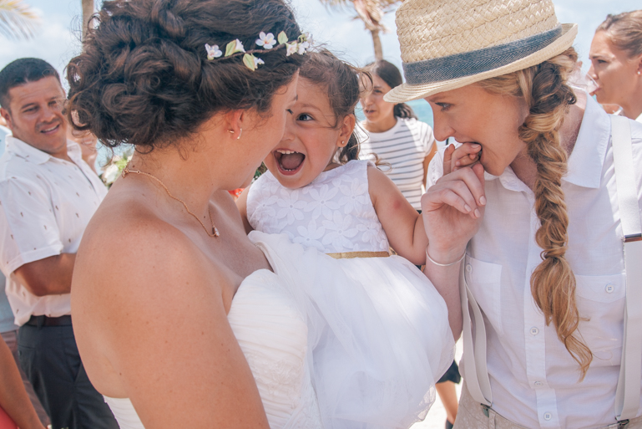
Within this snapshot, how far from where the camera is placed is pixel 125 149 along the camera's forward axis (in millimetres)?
1694

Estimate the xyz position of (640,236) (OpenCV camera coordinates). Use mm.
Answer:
(898, 60, 1659)

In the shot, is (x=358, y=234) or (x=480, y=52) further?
(x=358, y=234)

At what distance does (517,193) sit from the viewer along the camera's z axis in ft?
6.18

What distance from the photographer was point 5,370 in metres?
2.53

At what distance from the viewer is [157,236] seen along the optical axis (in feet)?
4.03

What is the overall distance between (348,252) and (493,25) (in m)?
0.93

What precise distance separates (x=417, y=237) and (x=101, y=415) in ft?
8.16

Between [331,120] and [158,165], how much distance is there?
95cm

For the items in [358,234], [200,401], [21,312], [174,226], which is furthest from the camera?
[21,312]

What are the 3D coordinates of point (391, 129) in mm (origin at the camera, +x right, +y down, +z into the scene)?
(691, -840, 5642)

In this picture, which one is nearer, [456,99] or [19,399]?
[456,99]

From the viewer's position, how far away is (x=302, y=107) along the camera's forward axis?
2243 mm

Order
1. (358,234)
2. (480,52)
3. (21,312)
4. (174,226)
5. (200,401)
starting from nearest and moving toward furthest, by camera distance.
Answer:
1. (200,401)
2. (174,226)
3. (480,52)
4. (358,234)
5. (21,312)

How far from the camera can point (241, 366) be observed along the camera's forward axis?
1.23 m

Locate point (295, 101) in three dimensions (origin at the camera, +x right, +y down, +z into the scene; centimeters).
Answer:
(-10, -44, 223)

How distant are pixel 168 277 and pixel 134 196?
318mm

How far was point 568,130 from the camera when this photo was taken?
5.99ft

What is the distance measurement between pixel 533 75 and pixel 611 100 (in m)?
2.65

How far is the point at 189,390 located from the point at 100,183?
3171 mm

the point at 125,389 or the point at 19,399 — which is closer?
the point at 125,389

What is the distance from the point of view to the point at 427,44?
5.78 feet

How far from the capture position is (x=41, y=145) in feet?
12.0
